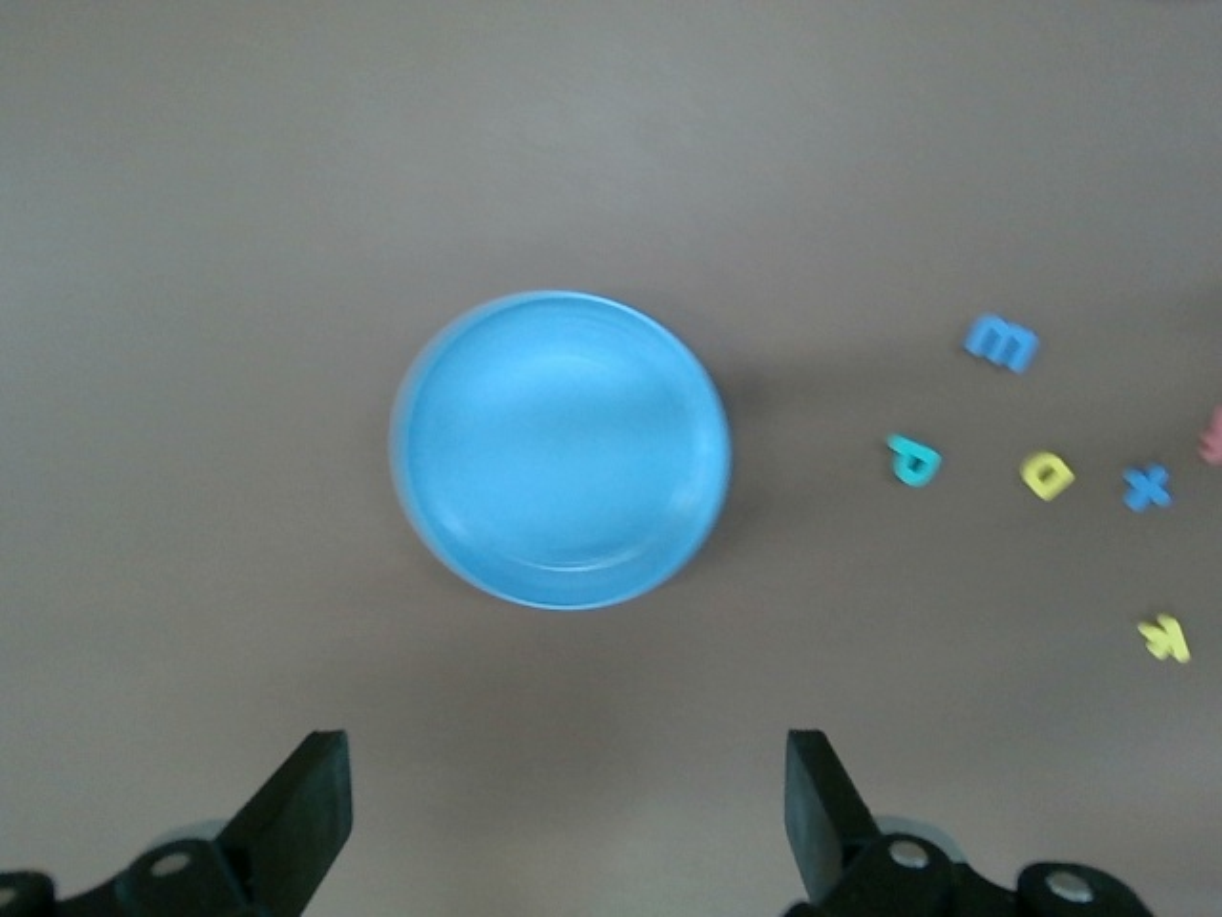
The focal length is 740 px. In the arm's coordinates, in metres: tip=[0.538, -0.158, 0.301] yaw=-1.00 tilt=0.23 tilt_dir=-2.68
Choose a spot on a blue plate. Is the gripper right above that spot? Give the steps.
Blue plate: at (562, 438)
Where the gripper would land: (611, 414)
Offset right in the picture: about -0.031 m
Offset up in the picture: about -0.016 m
Picture right, in the arm's axes = (cos(yaw), sin(yaw)) = (cos(-1.00), sin(-1.00)) = (0.540, -0.841)
Picture up, in the arm's axes = (-sin(yaw), cos(yaw)) = (0.841, 0.540)
Move = offset right * picture right + offset up * picture up = -0.031 * (0.540, -0.841) + (-0.016) * (0.841, 0.540) = (-0.030, 0.017) m
Target = tip + move = (0.538, -0.158) + (-0.030, 0.017) = (0.508, -0.141) m
Distance to move = sqrt((-0.030)^2 + 0.017^2) = 0.034 m
Lined up (within 0.02 m)? 0.034 >= 0.02, so no
